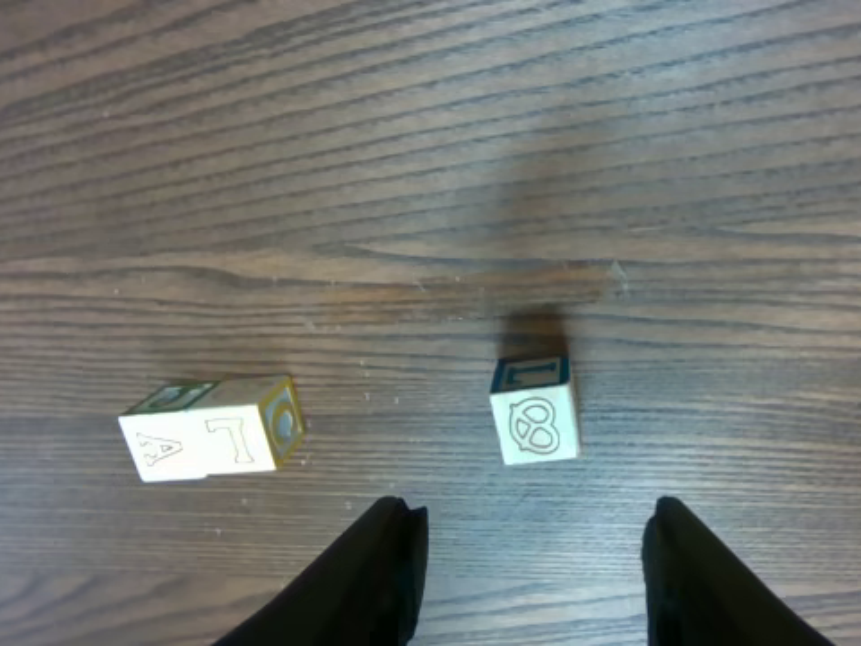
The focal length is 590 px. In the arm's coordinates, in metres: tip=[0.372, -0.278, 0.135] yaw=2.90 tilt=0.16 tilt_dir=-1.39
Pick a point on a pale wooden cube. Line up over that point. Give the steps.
Pale wooden cube: at (531, 393)
Where the gripper would land: (537, 302)
Offset right in the image ≈ 0.000 m
Offset up in the image ≈ -0.025 m
Image right, in the arm's axes = (cos(yaw), sin(yaw)) = (cos(2.90), sin(2.90)) = (-0.971, 0.239)
Image up, in the arm's axes = (-sin(yaw), cos(yaw)) = (-0.239, -0.971)
Move = offset right * image right + offset up * image up = 0.000 * (-0.971, 0.239) + (-0.025) * (-0.239, -0.971) = (0.006, 0.024) m
Goal = tip + move = (0.372, -0.278) + (0.006, 0.024) = (0.378, -0.254) m
Length of the move = sqrt(0.006^2 + 0.024^2) = 0.025 m
Already lined up (within 0.02 m)? 0.025 >= 0.02, so no
